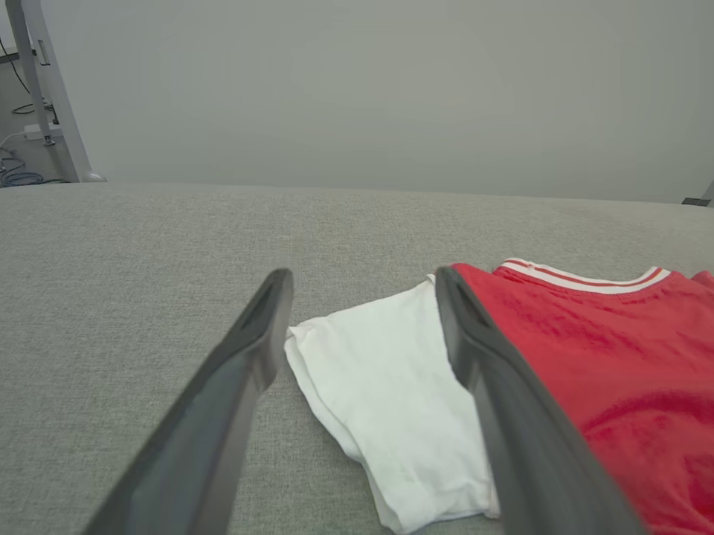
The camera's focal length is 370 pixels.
distance from the surface at column 372, row 309 to the surface at column 699, row 186:
32.9 in
the surface at column 669, row 176 camera depth:
27.1 in
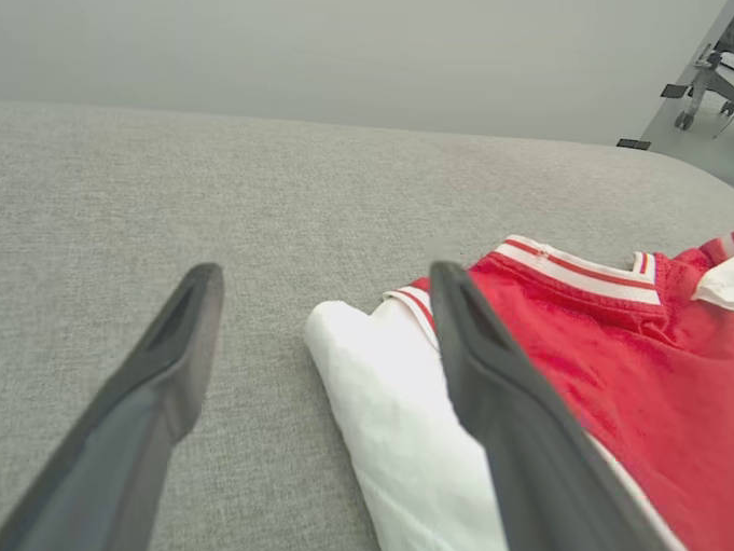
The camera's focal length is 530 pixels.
distance from the surface at column 564, row 222 to the surface at column 138, row 387:
14.2 in
the surface at column 280, row 418 camera depth:
7.8 in
